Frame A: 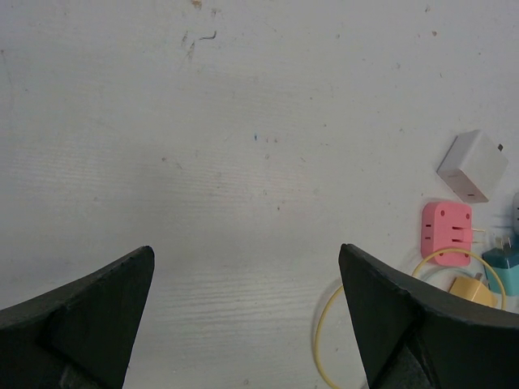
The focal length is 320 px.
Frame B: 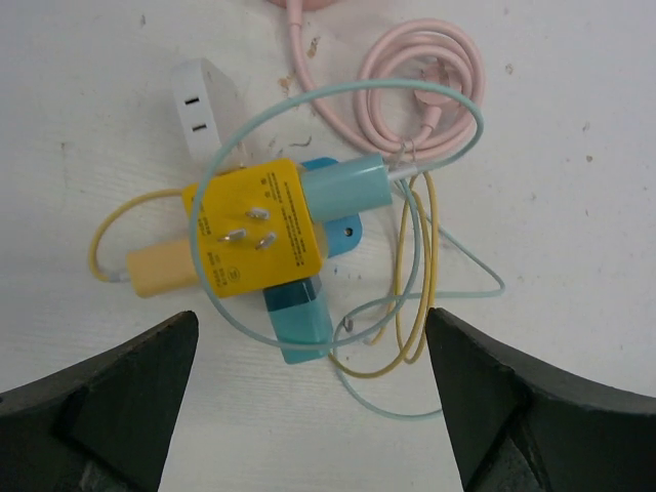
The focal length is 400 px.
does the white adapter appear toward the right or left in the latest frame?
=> left
